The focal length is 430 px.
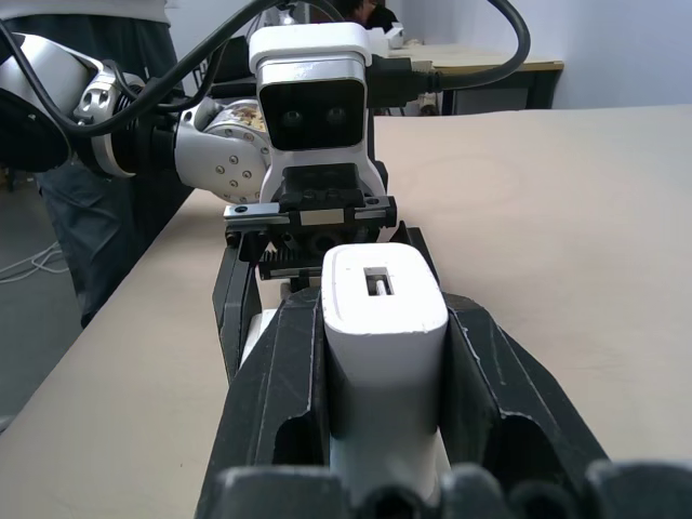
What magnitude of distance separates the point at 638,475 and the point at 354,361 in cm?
4.1

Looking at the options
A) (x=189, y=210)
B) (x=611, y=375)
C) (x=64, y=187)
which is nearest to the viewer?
(x=611, y=375)

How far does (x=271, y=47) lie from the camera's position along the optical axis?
0.496 feet

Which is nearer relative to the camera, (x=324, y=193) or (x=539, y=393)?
(x=539, y=393)

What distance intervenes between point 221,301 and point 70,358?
0.352 feet

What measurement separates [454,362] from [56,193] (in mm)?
908

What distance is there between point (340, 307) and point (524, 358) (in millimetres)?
31

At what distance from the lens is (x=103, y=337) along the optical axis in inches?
8.41

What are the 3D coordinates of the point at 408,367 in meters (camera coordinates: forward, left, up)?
(0.073, -0.012, -0.018)

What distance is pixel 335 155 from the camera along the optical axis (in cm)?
18.2

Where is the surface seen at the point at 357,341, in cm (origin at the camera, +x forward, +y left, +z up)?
(7.0, -0.3, -1.4)

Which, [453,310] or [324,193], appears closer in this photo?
[453,310]

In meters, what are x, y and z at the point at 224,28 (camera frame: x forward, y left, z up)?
(0.170, 0.047, 0.093)

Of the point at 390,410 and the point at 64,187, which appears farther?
the point at 64,187

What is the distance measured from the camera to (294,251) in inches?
7.07

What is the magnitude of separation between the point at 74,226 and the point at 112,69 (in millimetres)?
652

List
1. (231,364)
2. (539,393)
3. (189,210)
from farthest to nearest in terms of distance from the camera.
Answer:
(189,210)
(231,364)
(539,393)

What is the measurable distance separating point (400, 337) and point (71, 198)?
2.925 feet

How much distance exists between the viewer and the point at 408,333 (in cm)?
7.0

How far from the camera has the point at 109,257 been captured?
2.805 ft

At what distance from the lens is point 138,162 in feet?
0.936

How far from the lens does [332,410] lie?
79 millimetres

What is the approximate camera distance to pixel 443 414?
0.254 feet
